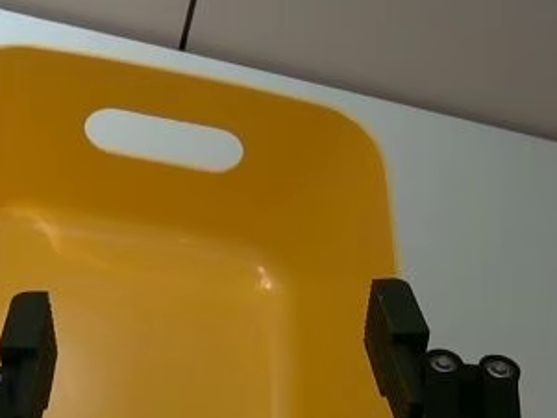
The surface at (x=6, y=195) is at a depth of 38.3 centimeters.
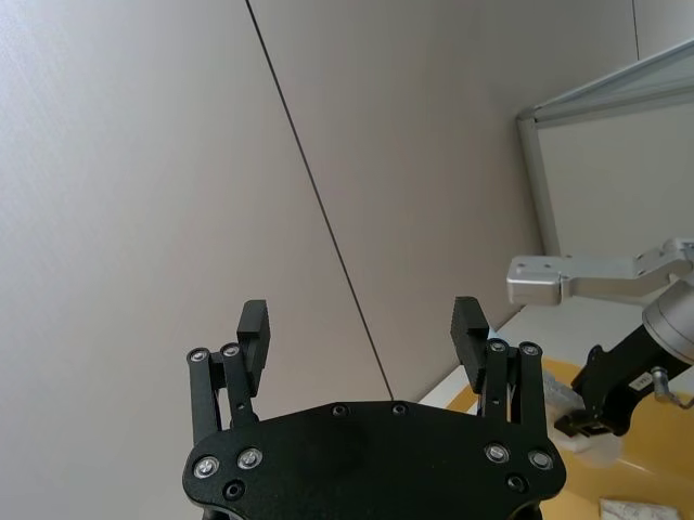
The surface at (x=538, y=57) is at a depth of 76.5 centimeters.
